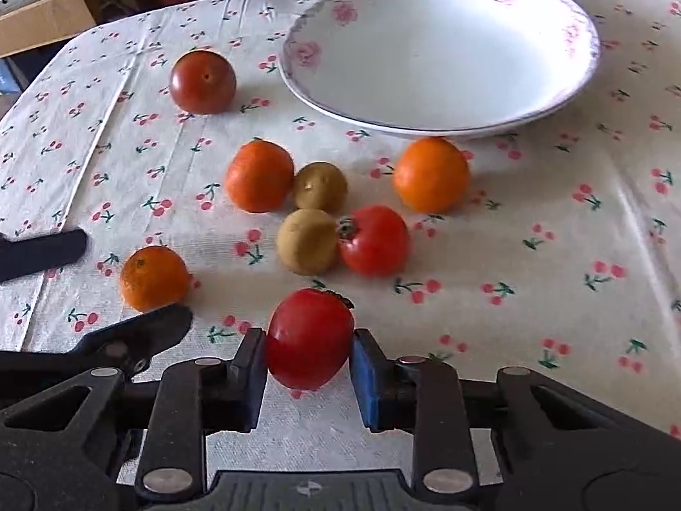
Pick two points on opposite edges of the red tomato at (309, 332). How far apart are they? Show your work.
True size: about 3.1 cm
Edge pixels: (301, 390), (316, 289)
Apparent size = sqrt((316 - 301)^2 + (390 - 289)^2) = 102 px
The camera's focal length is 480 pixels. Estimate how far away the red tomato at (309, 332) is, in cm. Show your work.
Depth = focal length * true size / apparent size = 480 * 3.1 / 102 = 14.6 cm
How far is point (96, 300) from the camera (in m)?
0.215
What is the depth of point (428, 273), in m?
0.190
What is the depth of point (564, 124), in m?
0.219
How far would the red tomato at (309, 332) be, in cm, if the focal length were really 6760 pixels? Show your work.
Depth = focal length * true size / apparent size = 6760 * 3.1 / 102 = 205.5 cm
